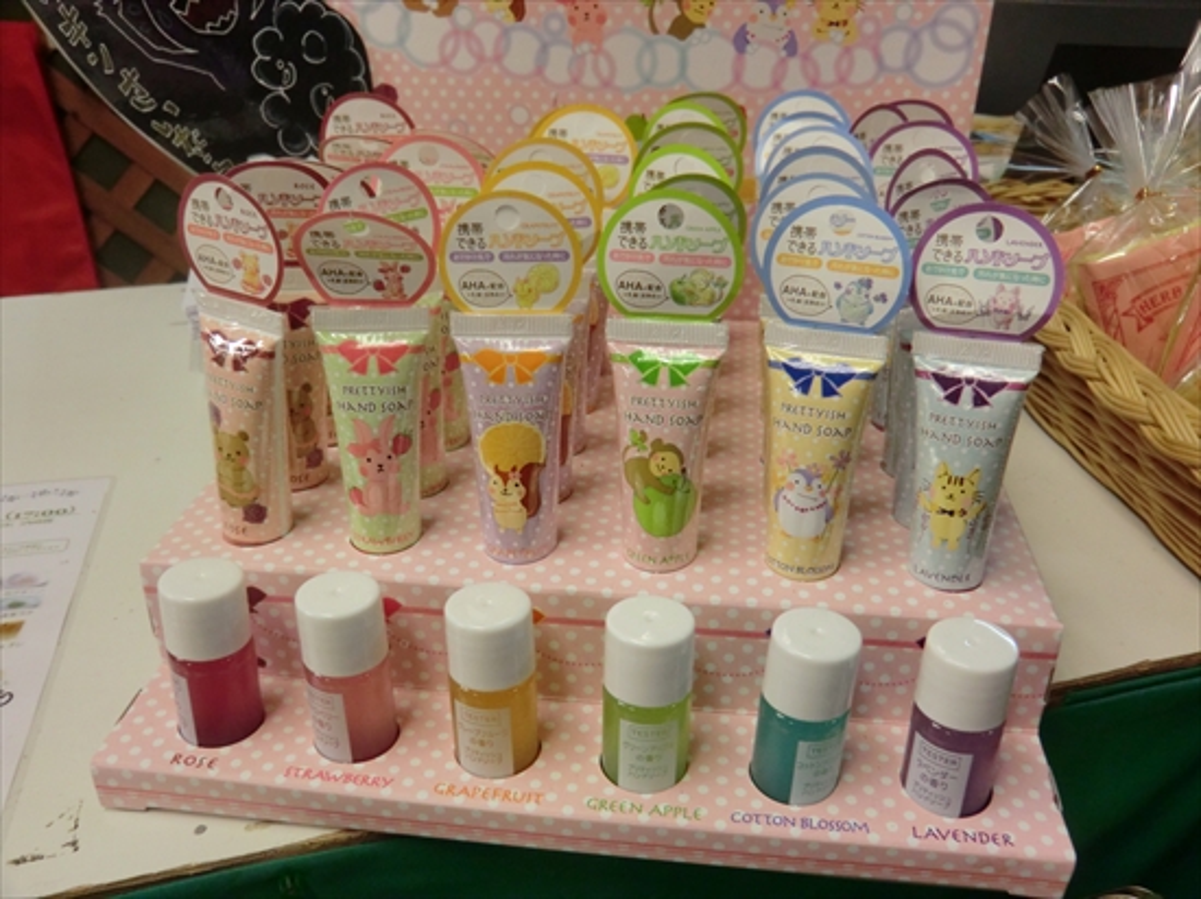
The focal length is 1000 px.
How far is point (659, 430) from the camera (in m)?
0.32
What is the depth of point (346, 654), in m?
0.30
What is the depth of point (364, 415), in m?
0.32
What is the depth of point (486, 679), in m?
0.30
